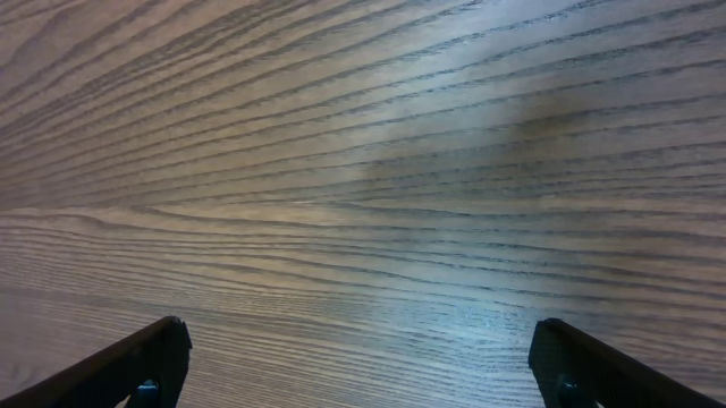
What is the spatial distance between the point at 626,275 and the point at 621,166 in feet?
0.152

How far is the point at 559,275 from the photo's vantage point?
0.159 meters

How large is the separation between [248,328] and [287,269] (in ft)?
0.193

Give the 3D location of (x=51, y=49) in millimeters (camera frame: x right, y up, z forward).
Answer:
(-189, 94, 223)

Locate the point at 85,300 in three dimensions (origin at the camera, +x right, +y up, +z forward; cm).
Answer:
(-22.1, -7.9, 29.3)

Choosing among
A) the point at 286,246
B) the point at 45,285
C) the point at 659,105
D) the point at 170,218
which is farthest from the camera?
the point at 45,285

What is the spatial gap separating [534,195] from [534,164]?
1.3cm

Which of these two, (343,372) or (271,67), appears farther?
(343,372)

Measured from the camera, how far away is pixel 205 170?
0.209 metres

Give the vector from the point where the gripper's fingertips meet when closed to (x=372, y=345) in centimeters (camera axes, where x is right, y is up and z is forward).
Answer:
(0.7, -4.5, 11.1)

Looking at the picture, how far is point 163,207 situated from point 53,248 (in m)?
0.134

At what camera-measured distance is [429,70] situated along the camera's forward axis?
0.152 m

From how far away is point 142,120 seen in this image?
21.5cm

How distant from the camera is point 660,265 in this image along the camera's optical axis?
0.144m

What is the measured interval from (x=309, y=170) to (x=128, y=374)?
0.416 ft

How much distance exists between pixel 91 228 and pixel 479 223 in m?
0.265

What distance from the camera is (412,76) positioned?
15.5 cm

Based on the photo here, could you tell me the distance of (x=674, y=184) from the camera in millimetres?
134

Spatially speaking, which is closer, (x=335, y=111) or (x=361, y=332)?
(x=335, y=111)

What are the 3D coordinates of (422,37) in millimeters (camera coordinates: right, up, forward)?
(26, 67, 149)

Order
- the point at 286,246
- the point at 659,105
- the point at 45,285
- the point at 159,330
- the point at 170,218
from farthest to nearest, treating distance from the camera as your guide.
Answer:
the point at 45,285 > the point at 170,218 > the point at 286,246 > the point at 659,105 > the point at 159,330

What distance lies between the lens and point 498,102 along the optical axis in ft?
0.482

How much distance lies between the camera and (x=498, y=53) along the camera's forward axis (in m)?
0.142

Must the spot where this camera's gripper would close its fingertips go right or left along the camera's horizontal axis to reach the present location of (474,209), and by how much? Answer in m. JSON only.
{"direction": "right", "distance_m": 0.051}

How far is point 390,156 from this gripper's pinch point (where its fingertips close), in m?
0.094

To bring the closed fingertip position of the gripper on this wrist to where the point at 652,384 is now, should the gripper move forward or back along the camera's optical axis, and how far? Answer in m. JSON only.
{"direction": "back", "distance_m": 0.035}

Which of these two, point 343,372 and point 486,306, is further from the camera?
point 343,372
